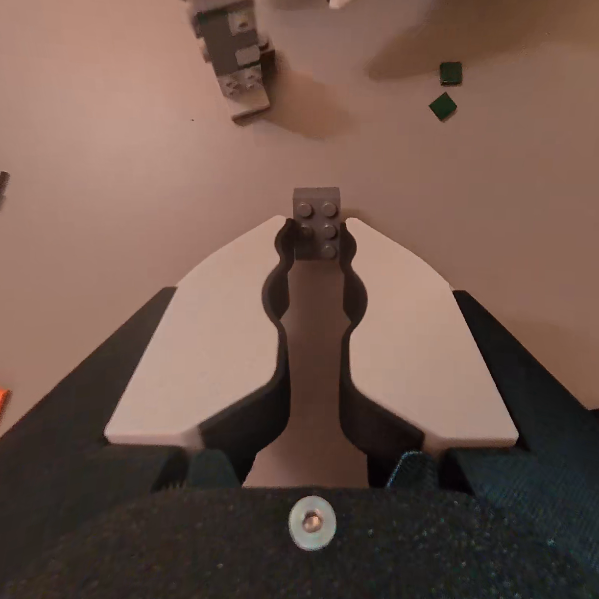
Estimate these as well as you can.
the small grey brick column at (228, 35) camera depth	10.6 centimeters
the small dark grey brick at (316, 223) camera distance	13.3 centimeters
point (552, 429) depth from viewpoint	6.6 centimeters
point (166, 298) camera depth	9.2 centimeters
